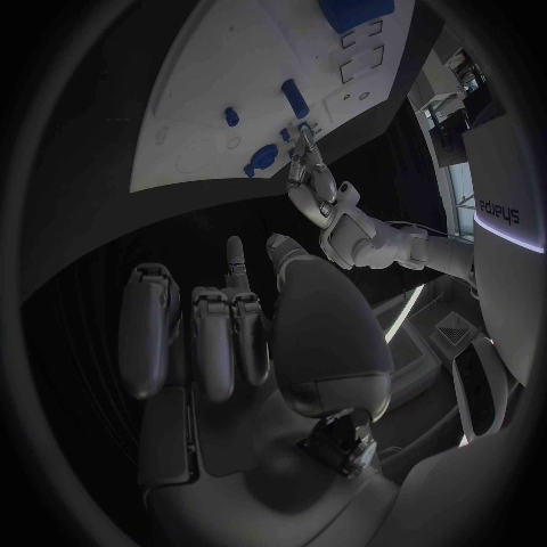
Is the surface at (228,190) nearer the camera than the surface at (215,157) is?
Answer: No.
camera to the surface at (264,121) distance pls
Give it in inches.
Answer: 7.2
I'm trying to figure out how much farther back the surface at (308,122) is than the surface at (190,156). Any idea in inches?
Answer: 2.1
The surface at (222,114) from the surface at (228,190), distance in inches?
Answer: 10.4
